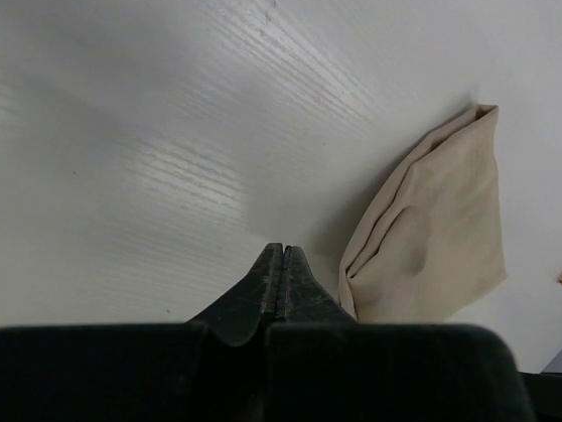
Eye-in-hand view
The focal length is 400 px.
If I'm looking through this camera, how far away is the spot at pixel column 315, row 10? In mm, please. Number only.
196

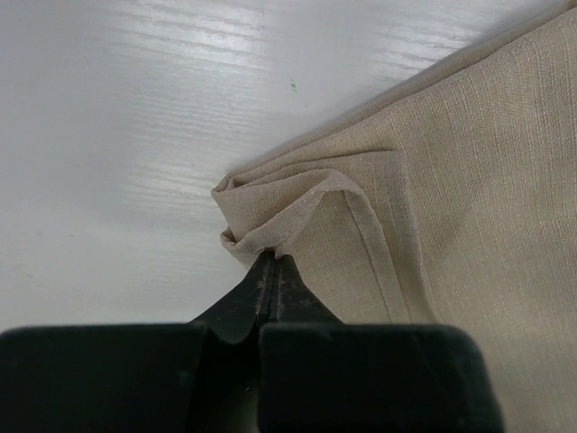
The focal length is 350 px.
If I'm looking through this camera, how far away is the spot at pixel column 232, row 121? In mm, please. Number only.
151

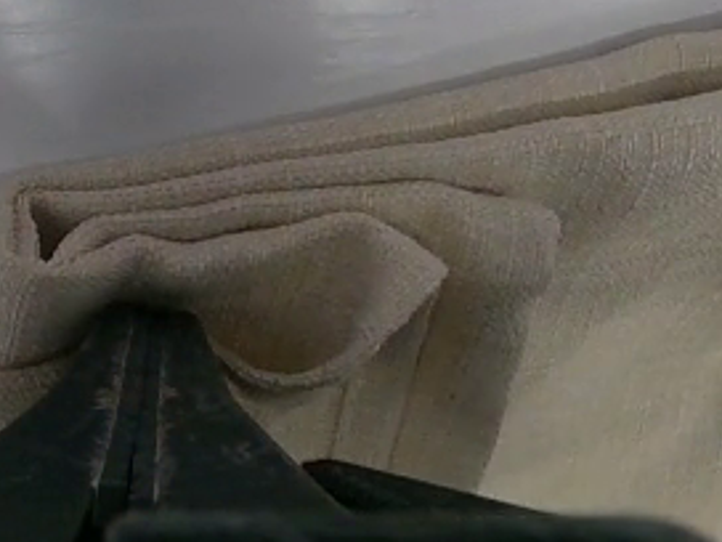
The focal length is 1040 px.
If I'm looking through this camera, how far away is the spot at pixel column 261, row 208? In mm, please. Number only.
145

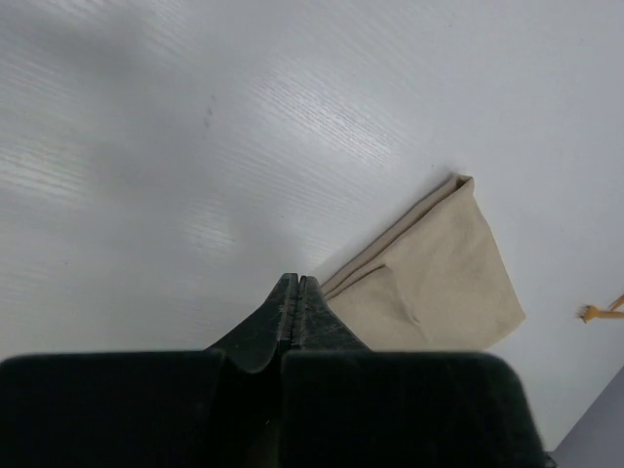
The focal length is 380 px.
If I'm looking through this camera, how far away is the spot at pixel column 169, row 210? In mm, please. Number only.
237

